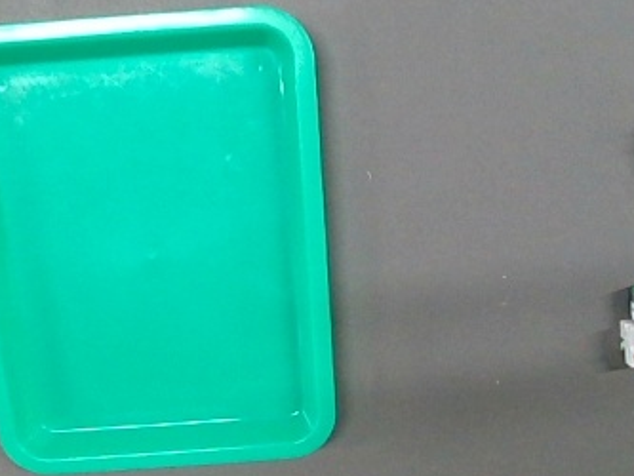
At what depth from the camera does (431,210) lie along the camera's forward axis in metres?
0.562

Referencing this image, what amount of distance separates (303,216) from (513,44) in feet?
0.628

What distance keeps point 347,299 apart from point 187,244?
12.9 centimetres

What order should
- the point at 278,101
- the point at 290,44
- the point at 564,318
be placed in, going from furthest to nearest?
the point at 564,318, the point at 278,101, the point at 290,44

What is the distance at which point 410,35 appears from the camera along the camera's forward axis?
54.1 centimetres

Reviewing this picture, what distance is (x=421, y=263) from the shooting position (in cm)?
56.9

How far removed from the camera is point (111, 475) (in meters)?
0.588

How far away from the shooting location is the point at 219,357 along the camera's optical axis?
574 millimetres

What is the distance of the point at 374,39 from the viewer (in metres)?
0.541

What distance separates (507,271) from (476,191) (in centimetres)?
6.7

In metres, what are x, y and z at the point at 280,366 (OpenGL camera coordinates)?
(-0.029, -0.102, -0.576)

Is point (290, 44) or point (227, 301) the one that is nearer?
point (290, 44)

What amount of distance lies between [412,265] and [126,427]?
26.2cm

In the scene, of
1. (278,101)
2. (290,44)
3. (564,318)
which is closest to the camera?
(290,44)

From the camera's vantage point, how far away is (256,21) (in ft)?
1.673

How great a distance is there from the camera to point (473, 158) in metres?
0.558

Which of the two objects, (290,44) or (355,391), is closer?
(290,44)

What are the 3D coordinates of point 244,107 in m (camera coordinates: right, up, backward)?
(-0.052, 0.092, -0.544)

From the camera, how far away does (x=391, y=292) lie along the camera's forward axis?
572 mm

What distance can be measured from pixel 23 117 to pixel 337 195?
0.768 feet

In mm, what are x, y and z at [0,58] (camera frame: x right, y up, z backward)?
(-221, 124, -524)

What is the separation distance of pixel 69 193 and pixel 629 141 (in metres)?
0.415
